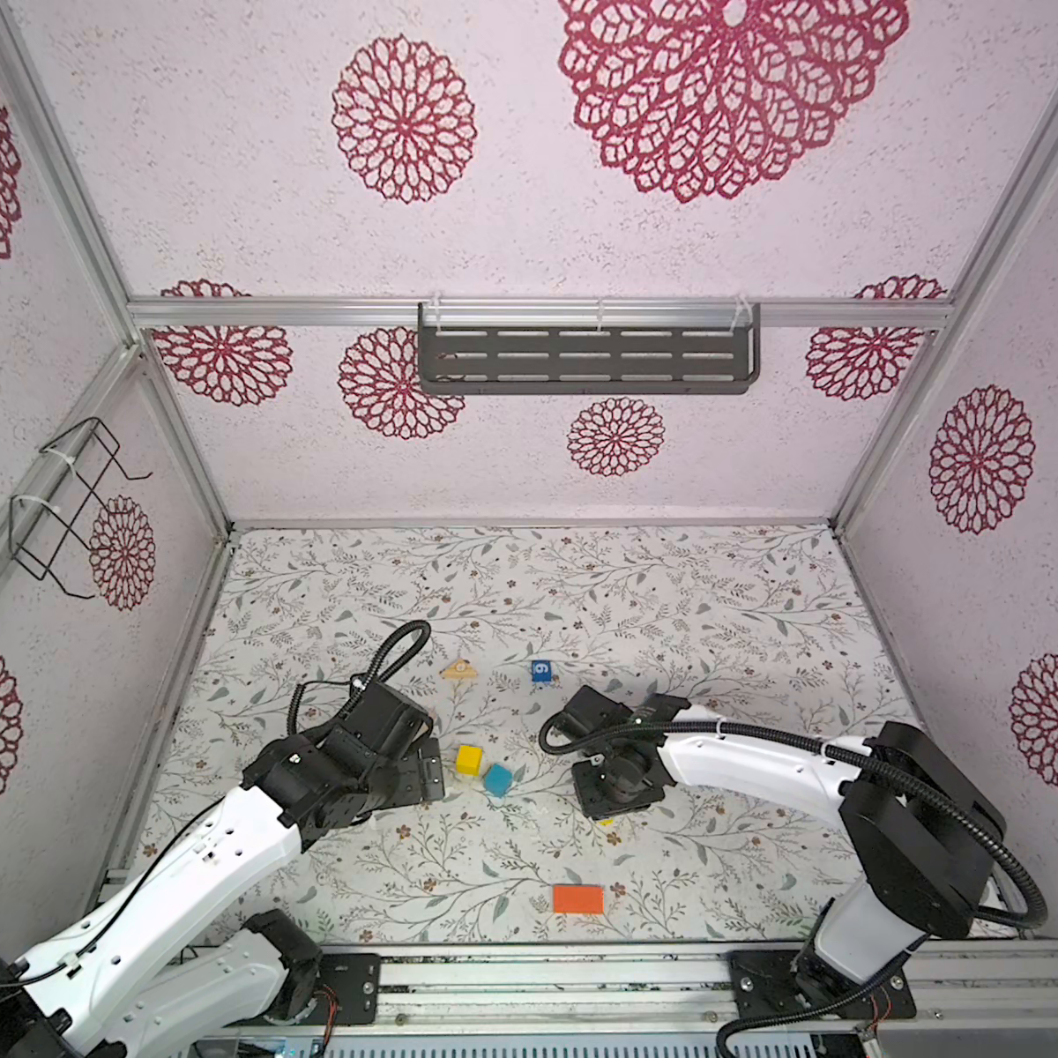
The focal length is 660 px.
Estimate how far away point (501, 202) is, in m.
0.853
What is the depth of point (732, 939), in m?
0.796
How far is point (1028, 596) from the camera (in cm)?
85.4
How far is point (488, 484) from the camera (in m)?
1.222
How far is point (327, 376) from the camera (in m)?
1.043
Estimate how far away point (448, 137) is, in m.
0.798
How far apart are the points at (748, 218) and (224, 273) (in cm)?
72.0
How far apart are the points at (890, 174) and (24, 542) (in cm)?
112.4
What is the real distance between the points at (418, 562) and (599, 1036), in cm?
75.1
